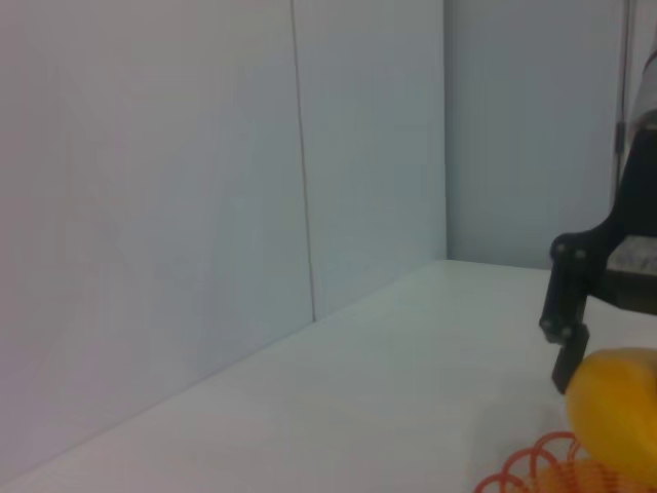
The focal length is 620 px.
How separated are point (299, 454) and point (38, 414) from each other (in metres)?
0.206

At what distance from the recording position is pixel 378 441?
1.646ft

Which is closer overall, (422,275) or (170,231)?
(170,231)

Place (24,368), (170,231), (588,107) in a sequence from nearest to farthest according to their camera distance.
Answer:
1. (24,368)
2. (170,231)
3. (588,107)

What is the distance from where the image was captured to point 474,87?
1.017 m

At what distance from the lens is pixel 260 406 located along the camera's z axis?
0.574 meters

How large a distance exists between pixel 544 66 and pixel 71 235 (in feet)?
2.435

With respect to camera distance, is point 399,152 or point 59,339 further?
point 399,152

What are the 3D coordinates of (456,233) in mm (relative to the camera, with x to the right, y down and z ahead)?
(235, -27, 1093)

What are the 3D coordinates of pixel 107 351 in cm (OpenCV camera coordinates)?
(-18.3, 8.8, 53.9)

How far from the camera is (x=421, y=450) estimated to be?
48.4 centimetres

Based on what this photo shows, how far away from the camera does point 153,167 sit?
55.8 centimetres

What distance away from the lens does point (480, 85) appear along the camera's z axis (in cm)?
101.0

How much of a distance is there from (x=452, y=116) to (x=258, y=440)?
0.710m

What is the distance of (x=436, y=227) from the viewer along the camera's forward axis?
41.49 inches

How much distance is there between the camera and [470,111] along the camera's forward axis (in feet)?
3.374

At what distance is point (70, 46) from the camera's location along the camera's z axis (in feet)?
1.586

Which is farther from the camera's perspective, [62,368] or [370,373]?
[370,373]

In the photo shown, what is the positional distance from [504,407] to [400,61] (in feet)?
1.781

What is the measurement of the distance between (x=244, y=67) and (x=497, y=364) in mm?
396

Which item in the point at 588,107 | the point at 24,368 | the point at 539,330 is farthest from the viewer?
the point at 588,107

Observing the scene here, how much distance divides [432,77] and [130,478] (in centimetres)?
75.1

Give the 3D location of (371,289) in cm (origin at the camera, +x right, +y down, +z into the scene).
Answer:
(7.1, 5.7, 89.1)
